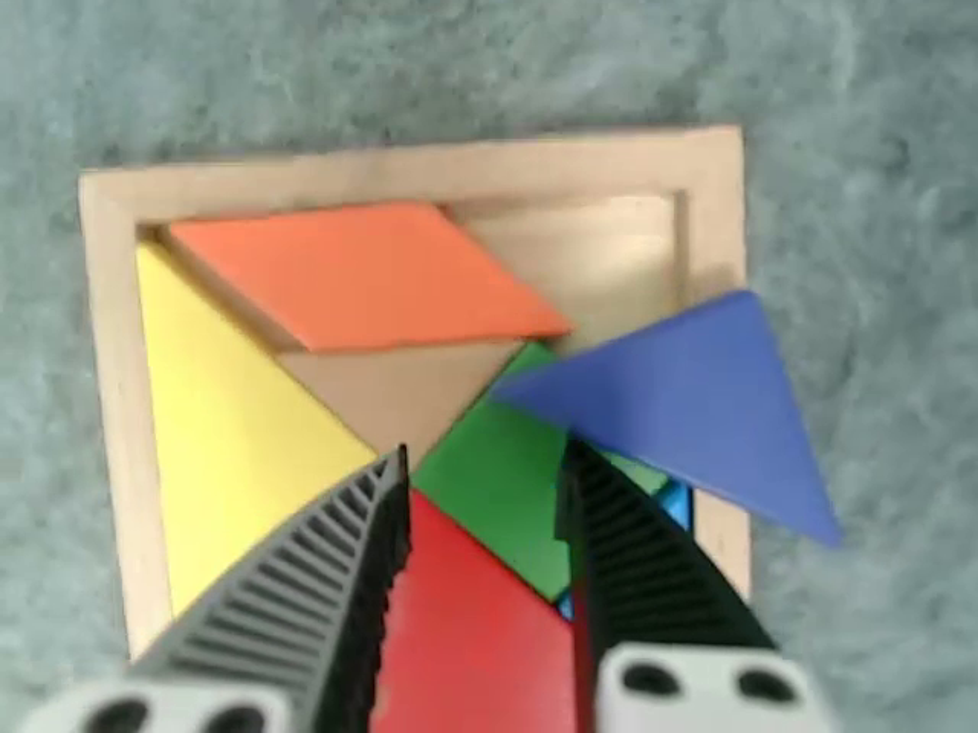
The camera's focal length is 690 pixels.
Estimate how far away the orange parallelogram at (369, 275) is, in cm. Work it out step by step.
True size ≈ 2.6 cm
Opposite edges: (364, 204), (375, 349)
Size in pixels = sqrt((375 - 364)^2 + (349 - 204)^2) = 145 px
Distance from the camera = focal length * true size / size in pixels = 690 * 2.6 / 145 = 12.4 cm
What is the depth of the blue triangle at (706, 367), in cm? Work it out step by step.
True size ≈ 3.4 cm
Opposite edges: (663, 471), (740, 290)
Size in pixels = sqrt((740 - 663)^2 + (471 - 290)^2) = 197 px
Distance from the camera = focal length * true size / size in pixels = 690 * 3.4 / 197 = 11.9 cm
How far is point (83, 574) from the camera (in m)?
0.147
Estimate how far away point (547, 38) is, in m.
0.127
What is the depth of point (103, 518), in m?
0.145
